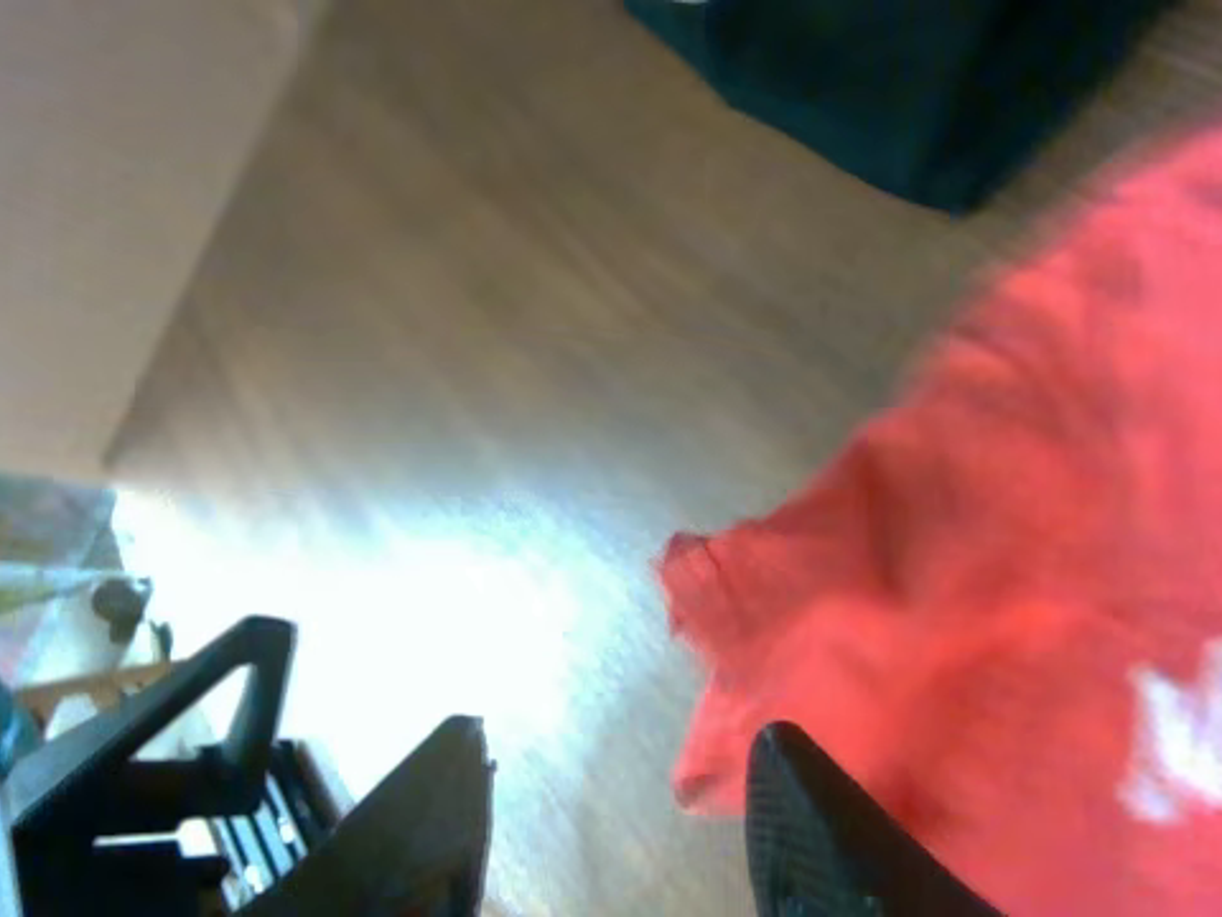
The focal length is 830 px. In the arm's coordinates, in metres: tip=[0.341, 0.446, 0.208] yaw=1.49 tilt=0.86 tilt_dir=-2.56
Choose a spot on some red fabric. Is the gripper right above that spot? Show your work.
Red fabric: pixel (1129, 508)
Where the gripper would land: (993, 684)
Gap right in the picture ≈ 0.042 m
Gap up in the picture ≈ 0.053 m
Picture right, in the arm's axes = (cos(yaw), sin(yaw)) = (cos(1.49), sin(1.49)) = (0.081, 0.997)
Picture up, in the arm's axes = (-sin(yaw), cos(yaw)) = (-0.997, 0.081)
Move = gap right × picture right + gap up × picture up = 0.042 × (0.081, 0.997) + 0.053 × (-0.997, 0.081) = (-0.049, 0.046) m
New position = tip + move = (0.341, 0.446) + (-0.049, 0.046) = (0.292, 0.492) m
Length of the move = √((-0.049)² + 0.046²) = 0.067 m
Lined up (within 0.02 m)? 0.067 ≥ 0.02, so no
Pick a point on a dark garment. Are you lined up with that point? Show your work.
Dark garment: pixel (920, 87)
Where the gripper would land: (993, 684)
Gap right in the picture ≈ -0.002 m
Gap up in the picture ≈ 0.196 m
Picture right, in the arm's axes = (cos(yaw), sin(yaw)) = (cos(1.49), sin(1.49)) = (0.081, 0.997)
Picture up, in the arm's axes = (-sin(yaw), cos(yaw)) = (-0.997, 0.081)
Move = gap right × picture right + gap up × picture up = -0.002 × (0.081, 0.997) + 0.196 × (-0.997, 0.081) = (-0.196, 0.014) m
New position = tip + move = (0.341, 0.446) + (-0.196, 0.014) = (0.145, 0.460) m
Length of the move = √((-0.196)² + 0.014²) = 0.196 m
Lined up (within 0.02 m)? 0.196 ≥ 0.02, so no
